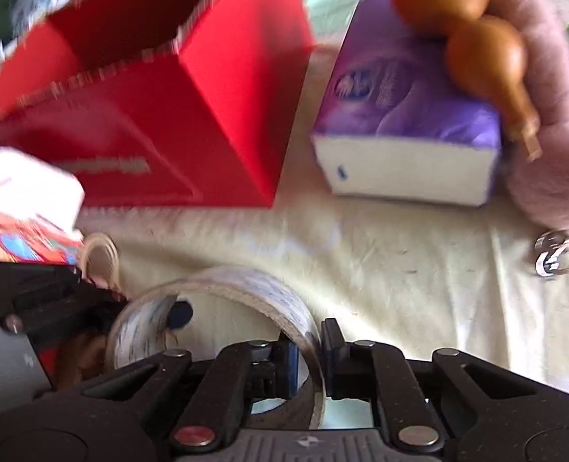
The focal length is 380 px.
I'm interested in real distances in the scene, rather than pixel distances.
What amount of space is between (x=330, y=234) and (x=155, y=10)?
27.7 cm

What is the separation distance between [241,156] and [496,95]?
134 millimetres

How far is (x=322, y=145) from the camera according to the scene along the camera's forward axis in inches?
7.72

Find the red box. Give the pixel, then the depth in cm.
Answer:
(166, 104), 17.2 cm

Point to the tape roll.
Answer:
(227, 308)

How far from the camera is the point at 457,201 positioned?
20.1cm

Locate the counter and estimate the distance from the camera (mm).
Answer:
[411,268], 202 mm

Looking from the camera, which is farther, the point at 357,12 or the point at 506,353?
the point at 357,12

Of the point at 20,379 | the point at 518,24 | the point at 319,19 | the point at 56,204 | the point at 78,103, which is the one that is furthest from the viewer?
the point at 319,19

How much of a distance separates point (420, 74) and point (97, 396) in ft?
0.638

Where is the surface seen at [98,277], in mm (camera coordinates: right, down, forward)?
(-135, 33, 252)

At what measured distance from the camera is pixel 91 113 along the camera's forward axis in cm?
18.5

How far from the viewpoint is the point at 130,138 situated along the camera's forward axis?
0.202 metres

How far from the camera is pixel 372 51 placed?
0.201 meters

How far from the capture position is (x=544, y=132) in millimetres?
144

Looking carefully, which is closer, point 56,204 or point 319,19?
point 56,204

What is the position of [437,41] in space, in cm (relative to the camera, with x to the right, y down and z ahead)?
(8.5, -10.8, 18.5)

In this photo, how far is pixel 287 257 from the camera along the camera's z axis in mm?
228

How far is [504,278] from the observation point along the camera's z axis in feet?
0.596

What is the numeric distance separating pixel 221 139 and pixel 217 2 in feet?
0.239
